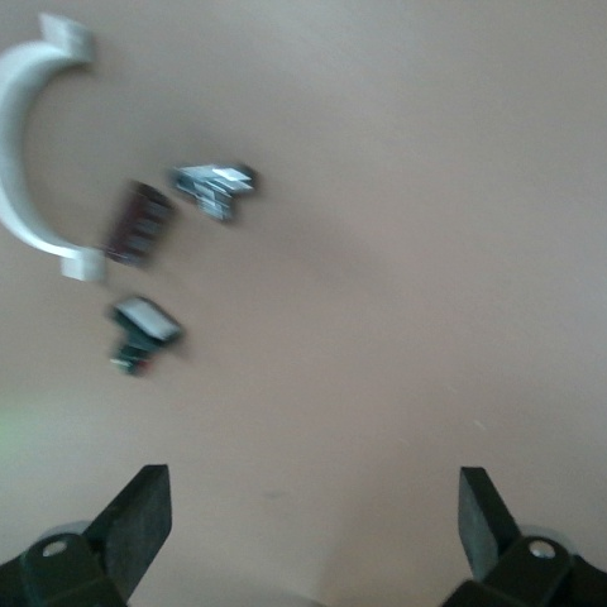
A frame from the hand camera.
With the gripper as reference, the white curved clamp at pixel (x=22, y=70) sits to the left.
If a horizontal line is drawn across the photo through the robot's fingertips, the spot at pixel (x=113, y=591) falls below it.
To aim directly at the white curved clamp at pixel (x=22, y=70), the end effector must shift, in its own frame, up.
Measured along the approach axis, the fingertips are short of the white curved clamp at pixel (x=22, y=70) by 0.241 m.
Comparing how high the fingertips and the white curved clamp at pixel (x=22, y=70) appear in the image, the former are lower.
